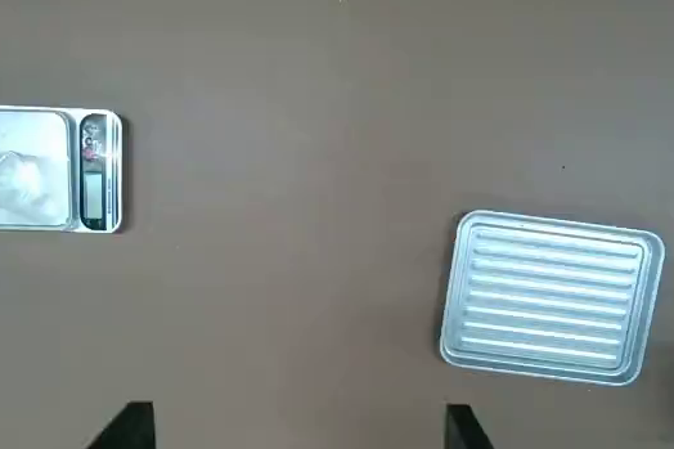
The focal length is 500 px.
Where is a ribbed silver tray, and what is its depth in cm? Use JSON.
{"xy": [552, 297], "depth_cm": 62.6}
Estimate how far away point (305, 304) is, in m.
0.64
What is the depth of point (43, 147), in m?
0.60
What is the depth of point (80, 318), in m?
0.65
